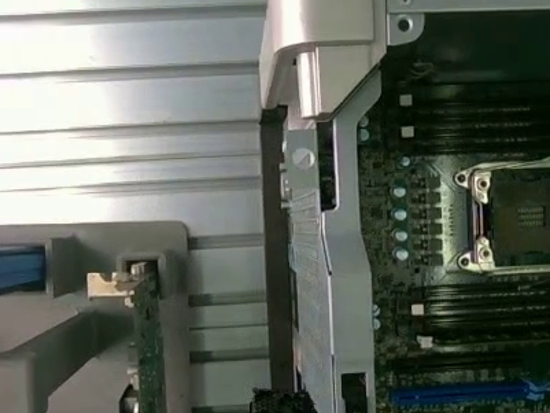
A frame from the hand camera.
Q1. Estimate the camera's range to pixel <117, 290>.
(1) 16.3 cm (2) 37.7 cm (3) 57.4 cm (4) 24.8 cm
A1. (4) 24.8 cm

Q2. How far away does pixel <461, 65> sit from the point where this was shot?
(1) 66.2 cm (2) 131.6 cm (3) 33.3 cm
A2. (3) 33.3 cm

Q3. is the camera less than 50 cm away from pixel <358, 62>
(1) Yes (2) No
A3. (1) Yes

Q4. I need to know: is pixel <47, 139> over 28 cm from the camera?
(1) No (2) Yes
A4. (2) Yes

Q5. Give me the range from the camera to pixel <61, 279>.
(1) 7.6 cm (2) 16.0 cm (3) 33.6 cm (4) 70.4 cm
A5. (3) 33.6 cm

